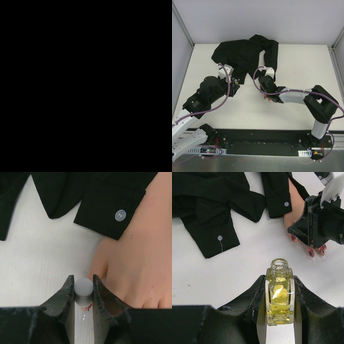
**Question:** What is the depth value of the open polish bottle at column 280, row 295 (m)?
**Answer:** approx. 0.109 meters

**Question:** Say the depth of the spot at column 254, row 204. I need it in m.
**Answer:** approx. 0.419 meters

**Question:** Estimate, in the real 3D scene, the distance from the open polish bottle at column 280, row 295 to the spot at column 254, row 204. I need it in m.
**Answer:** approx. 0.353 meters

